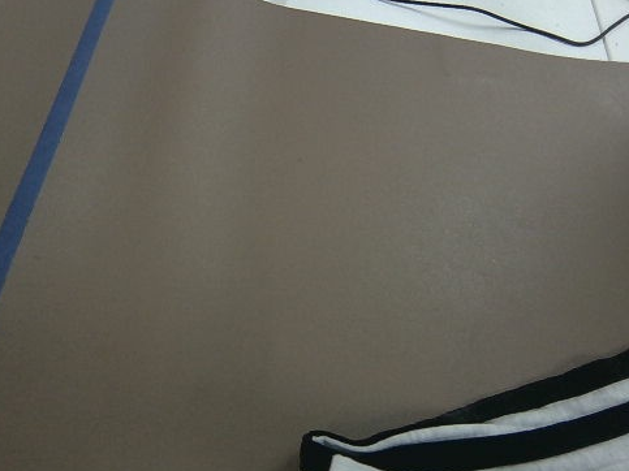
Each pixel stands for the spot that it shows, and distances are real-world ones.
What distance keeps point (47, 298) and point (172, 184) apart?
0.250 feet

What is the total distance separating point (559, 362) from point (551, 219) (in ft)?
0.255

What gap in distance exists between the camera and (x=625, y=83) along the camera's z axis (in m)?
0.376

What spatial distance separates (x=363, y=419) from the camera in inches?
9.47

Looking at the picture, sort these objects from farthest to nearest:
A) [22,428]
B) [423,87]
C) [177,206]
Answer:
[423,87] → [177,206] → [22,428]

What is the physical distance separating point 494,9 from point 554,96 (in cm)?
25.3

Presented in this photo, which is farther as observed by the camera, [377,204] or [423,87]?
[423,87]

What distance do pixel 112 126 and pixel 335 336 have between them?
15.0cm

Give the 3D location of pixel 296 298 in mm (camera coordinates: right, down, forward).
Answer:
(-8, 28, 263)

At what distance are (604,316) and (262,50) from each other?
0.225 meters

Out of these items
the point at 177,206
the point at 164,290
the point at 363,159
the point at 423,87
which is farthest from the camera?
the point at 423,87

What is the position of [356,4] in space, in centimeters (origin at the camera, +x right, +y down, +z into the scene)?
(3.7, -20.8, 54.4)

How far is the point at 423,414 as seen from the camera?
246 millimetres

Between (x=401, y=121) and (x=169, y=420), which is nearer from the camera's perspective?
(x=169, y=420)

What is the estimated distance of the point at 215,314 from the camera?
9.96 inches

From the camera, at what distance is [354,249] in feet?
0.924

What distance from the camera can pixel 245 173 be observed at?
0.294m

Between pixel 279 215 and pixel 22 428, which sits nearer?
pixel 22 428

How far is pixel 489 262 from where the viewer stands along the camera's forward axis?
290mm

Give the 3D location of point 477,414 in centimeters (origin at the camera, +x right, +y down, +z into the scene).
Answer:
(6.5, 7.2, 24.6)

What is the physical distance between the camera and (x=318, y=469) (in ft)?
0.711

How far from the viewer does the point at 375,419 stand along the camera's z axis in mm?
241

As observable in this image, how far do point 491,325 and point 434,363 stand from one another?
0.034m
